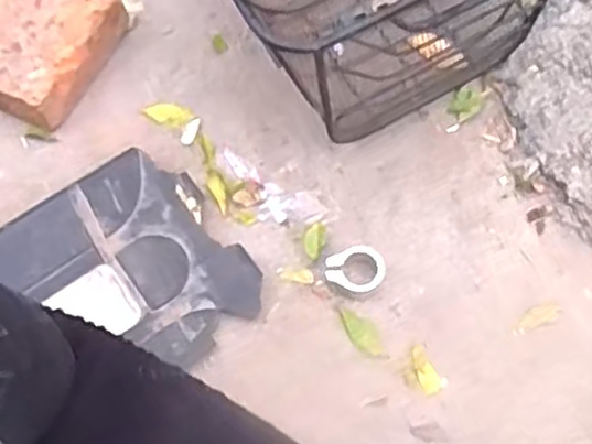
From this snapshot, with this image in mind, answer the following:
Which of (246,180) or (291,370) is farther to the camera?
(246,180)

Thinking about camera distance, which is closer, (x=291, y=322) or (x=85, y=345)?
(x=85, y=345)

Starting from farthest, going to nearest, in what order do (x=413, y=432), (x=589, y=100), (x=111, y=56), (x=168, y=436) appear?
(x=111, y=56), (x=589, y=100), (x=413, y=432), (x=168, y=436)

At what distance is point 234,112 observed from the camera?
805mm

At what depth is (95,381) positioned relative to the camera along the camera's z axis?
0.326 meters

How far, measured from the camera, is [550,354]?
0.681 m

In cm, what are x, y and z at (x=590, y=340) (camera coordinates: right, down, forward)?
(26.1, 10.5, 68.3)

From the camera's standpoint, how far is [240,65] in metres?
0.831

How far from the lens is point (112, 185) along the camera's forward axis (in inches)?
29.89

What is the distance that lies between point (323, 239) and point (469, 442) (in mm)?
225

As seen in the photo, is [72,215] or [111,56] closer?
[72,215]

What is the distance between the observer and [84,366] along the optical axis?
326 mm

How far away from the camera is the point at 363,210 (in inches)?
29.51

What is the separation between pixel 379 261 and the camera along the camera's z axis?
2.331ft

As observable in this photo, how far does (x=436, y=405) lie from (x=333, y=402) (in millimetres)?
88

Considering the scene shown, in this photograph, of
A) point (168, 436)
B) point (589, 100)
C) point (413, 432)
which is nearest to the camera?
point (168, 436)

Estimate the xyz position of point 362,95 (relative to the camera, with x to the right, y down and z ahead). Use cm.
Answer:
(6.7, -12.8, 80.7)

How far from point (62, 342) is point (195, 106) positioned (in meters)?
0.518

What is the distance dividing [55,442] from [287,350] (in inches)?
15.29

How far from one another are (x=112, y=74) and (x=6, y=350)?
0.587 metres

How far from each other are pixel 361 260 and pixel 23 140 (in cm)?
35.5

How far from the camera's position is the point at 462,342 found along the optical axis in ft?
2.270

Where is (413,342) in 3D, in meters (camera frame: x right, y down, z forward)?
(0.105, 0.107, 0.697)
